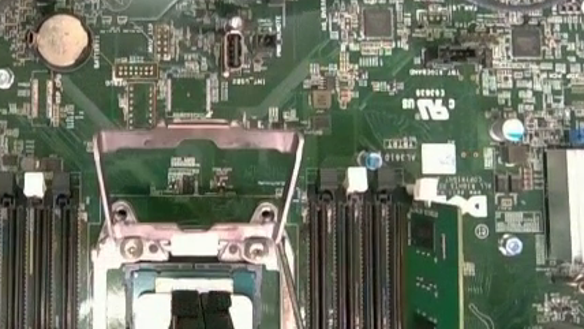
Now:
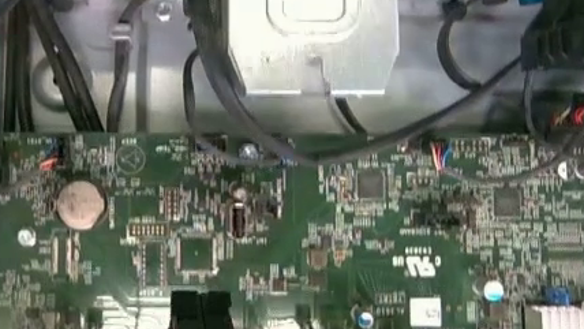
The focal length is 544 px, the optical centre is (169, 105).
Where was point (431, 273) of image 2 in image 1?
[444, 117]
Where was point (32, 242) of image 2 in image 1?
[9, 83]
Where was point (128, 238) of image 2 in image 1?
[115, 79]
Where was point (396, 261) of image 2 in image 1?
[406, 104]
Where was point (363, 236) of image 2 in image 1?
[370, 77]
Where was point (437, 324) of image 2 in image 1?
[451, 171]
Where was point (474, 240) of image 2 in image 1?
[490, 82]
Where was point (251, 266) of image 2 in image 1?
[248, 109]
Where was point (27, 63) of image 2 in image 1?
out of view
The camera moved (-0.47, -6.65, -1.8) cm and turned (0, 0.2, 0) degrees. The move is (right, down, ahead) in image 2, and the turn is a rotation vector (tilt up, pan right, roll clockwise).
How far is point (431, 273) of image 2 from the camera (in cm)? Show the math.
Same point in image 1: (444, 117)
Lens distortion: small
With the camera's turn undone = (444, 117) rotated by (0, -0.2, 0) degrees = (442, 117)
Shift in y = 117 - 273 = -156 px
Pixels from centre = 117 - 105 = 12 px
Depth = (focal length * move down - pixels from centre * move ahead) / shift = (544 * (-6.65) - 12 * (-1.8)) / (-156) = (-3617.6 - (-21.6)) / (-156) = -3596 / (-156) = 23.1 cm
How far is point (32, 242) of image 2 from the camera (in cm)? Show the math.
Same point in image 1: (9, 83)
Lens distortion: small
With the camera's turn undone = (9, 83) rotated by (0, -0.2, 0) degrees = (7, 83)
Shift in y = 83 - 242 = -159 px
Pixels from centre = 83 - 105 = -22 px
Depth = (focal length * move down - pixels from centre * move ahead) / shift = (544 * (-6.65) - (-22) * (-1.8)) / (-159) = (-3617.6 - 39.6) / (-159) = -3657.2 / (-159) = 23.0 cm
